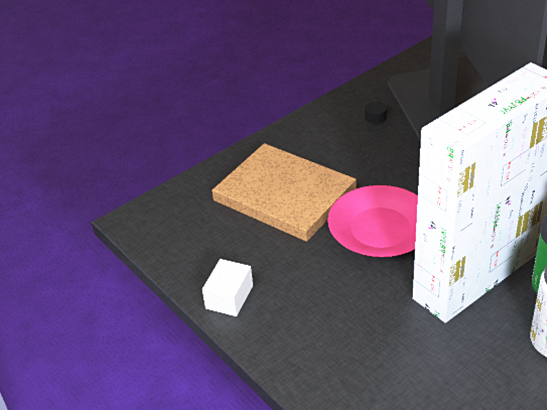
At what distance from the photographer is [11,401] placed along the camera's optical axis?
1895mm

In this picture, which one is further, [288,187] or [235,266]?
[288,187]

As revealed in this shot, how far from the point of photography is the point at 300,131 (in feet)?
4.932

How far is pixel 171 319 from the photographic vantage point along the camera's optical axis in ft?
6.693

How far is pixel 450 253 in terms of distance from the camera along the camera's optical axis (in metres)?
1.085

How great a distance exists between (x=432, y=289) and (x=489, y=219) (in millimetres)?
122

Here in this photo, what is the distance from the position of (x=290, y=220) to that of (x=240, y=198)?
9.3cm

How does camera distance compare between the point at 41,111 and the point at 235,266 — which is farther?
the point at 41,111

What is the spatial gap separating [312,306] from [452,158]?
320 mm

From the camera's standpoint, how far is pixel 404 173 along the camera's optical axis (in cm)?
140.2

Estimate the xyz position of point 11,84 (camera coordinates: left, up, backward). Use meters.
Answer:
(0.851, 0.393, -2.842)

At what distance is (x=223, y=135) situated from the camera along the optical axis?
2.557 m

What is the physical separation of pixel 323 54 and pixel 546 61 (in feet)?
4.257

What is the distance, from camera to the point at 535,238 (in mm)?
1221

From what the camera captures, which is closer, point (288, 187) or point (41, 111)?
point (288, 187)

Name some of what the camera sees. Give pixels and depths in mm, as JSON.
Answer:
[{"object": "monitor", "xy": [475, 17], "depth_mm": 1329}, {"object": "box", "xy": [283, 190], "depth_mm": 1356}, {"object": "plate", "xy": [376, 221], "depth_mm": 1319}]

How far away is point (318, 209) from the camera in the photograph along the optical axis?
4.330ft

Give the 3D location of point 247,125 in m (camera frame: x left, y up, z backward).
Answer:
(0.077, 0.234, -2.586)
